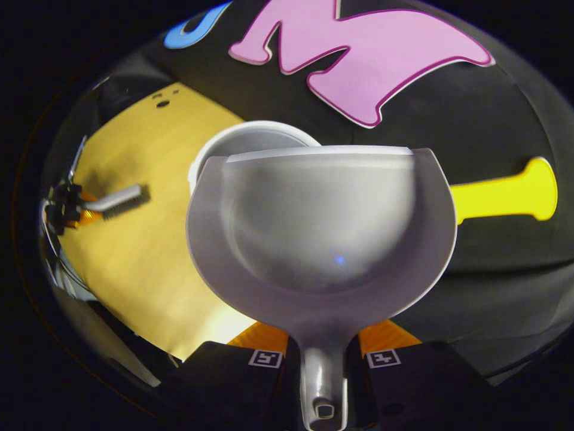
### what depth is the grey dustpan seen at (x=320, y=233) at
16.3 cm

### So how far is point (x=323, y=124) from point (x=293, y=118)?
8.1 cm

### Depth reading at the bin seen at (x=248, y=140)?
30.3 cm

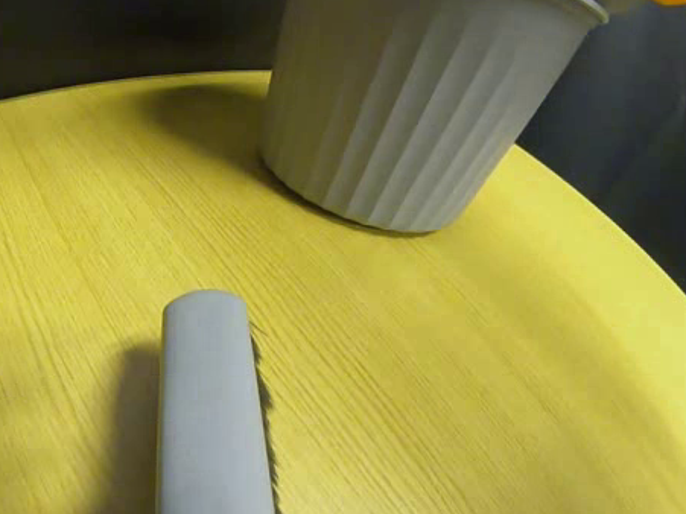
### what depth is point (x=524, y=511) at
19.7 cm

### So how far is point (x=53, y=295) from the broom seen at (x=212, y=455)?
13.7 cm

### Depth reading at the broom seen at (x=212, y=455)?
11.7 cm

